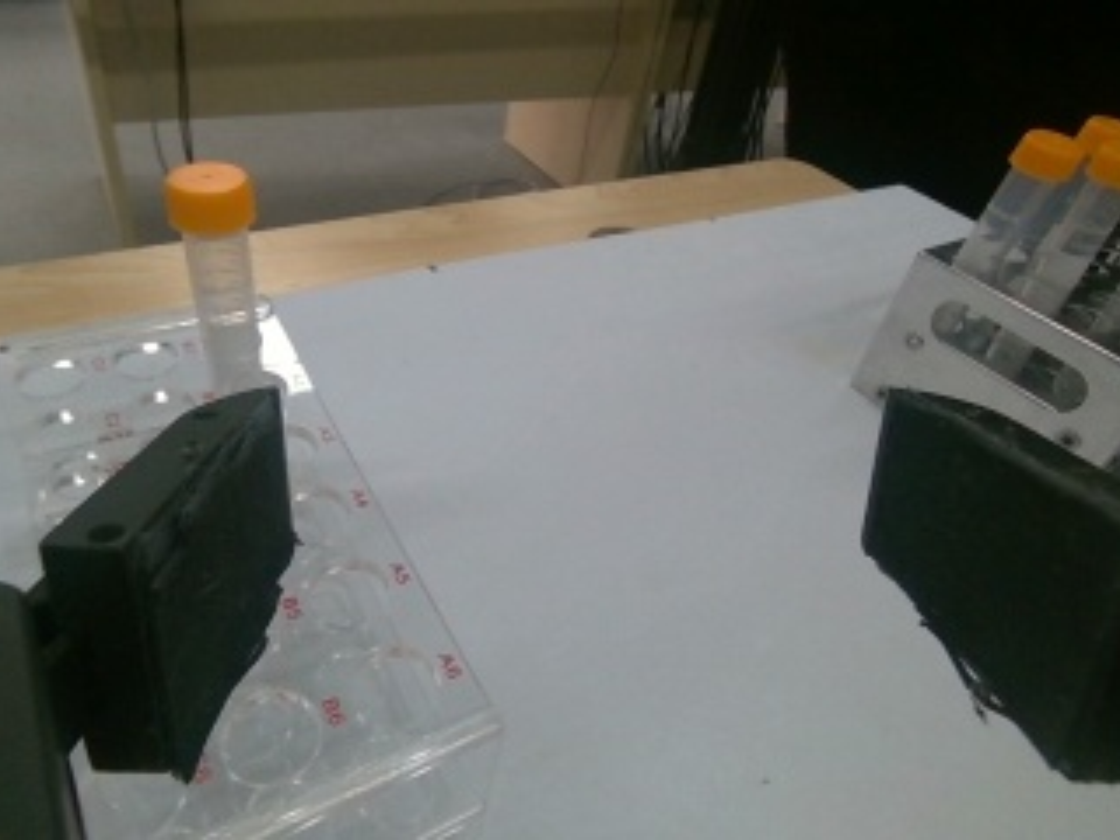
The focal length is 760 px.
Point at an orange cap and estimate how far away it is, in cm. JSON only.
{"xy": [208, 187], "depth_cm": 18.4}
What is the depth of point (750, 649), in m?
0.245
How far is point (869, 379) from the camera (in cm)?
35.4
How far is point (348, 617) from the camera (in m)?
0.158
